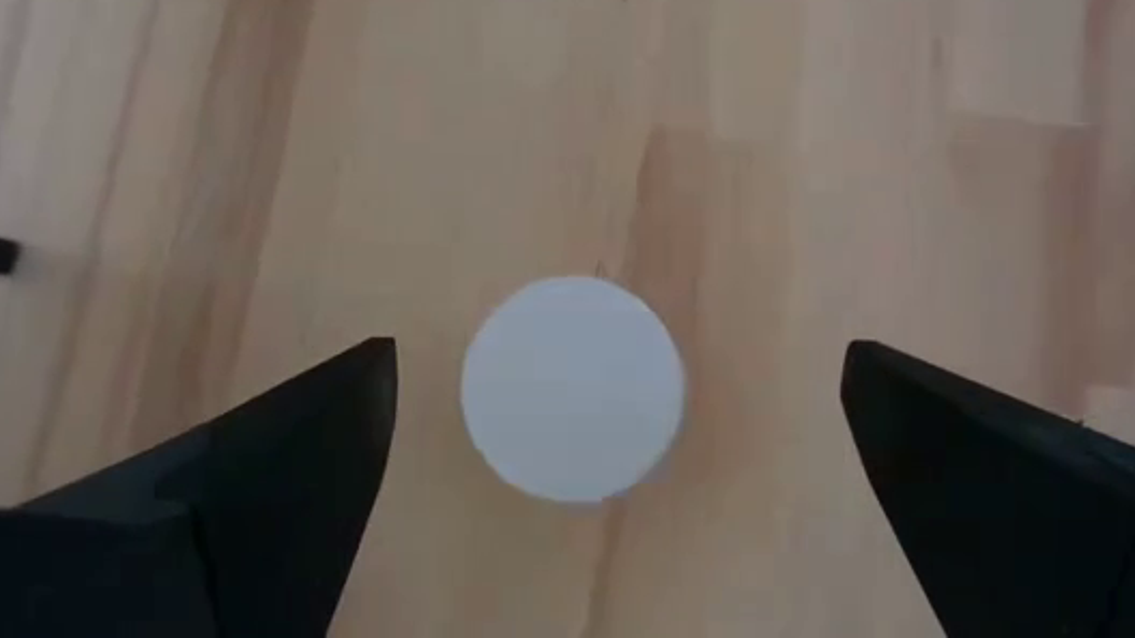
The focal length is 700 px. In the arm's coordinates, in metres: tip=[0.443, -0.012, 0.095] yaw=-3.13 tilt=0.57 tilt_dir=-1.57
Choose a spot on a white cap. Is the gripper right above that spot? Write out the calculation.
White cap: at (572, 387)
Spot straight below the gripper: (623, 386)
Gap right in the image ≈ -0.010 m
Gap up in the image ≈ -0.001 m
Image right, in the arm's axes = (cos(yaw), sin(yaw)) = (cos(-3.13), sin(-3.13)) = (-1.000, -0.012)
Image up, in the arm's axes = (-sin(yaw), cos(yaw)) = (0.012, -1.000)
Move = gap right × image right + gap up × image up = -0.010 × (-1.000, -0.012) + (-0.001) × (0.012, -1.000) = (0.010, 0.001) m
Target = tip + move = (0.443, -0.012) + (0.010, 0.001) = (0.453, -0.011) m
Length of the move = √(0.010² + 0.001²) = 0.010 m
Lined up (within 0.02 m)? 0.010 < 0.02, so yes
